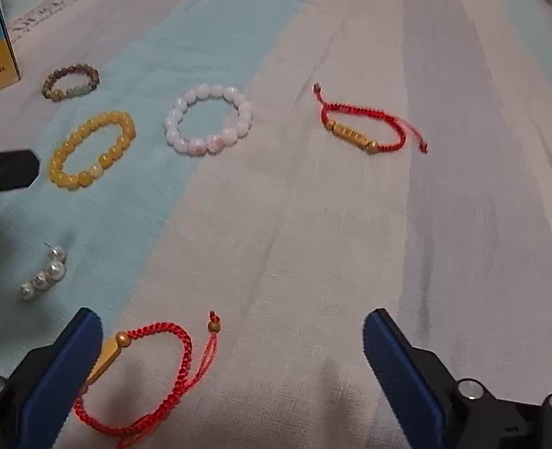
Input: Range to the spot at (537, 272)? Use metres.
Output: 0.219
Input: Which sits further from the lens, the spot at (131, 398) or the spot at (315, 326)?
Output: spot at (315, 326)
Input: Find out if the spot at (336, 311) is farther than 0.1 meters from the camera
Reply YES or NO.
Output: YES
Input: Depth estimate for the spot at (257, 235), please. Use metres.
Output: 0.210
Input: Find the distance between the spot at (197, 429) and the camera. Use metres.
Output: 0.149
Input: From this vantage point, how far off is the spot at (501, 435)? Use metres.
Output: 0.057
Input: Could you work out the distance between the spot at (336, 311) and the spot at (257, 235)? Use metres.
Output: 0.064
